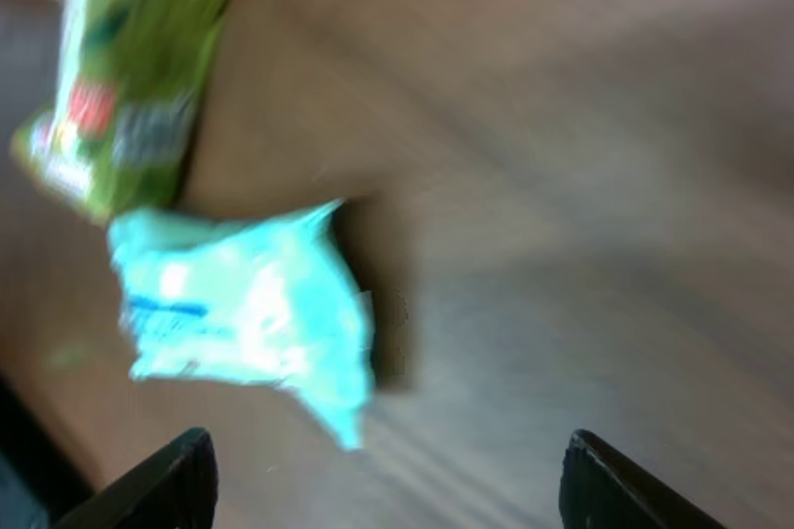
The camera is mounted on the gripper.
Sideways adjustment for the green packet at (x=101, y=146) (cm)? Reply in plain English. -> Seen from the wrist camera, the green packet at (x=101, y=146) is offset from the fingertips by 9.8 cm to the left.
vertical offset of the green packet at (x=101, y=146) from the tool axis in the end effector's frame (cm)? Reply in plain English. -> In the end effector's frame, the vertical correction needed to align with the green packet at (x=101, y=146) is 2.6 cm up.
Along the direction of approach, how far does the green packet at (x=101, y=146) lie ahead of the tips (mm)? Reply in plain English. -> Projected onto the approach axis, the distance from the fingertips to the green packet at (x=101, y=146) comes to 118 mm.
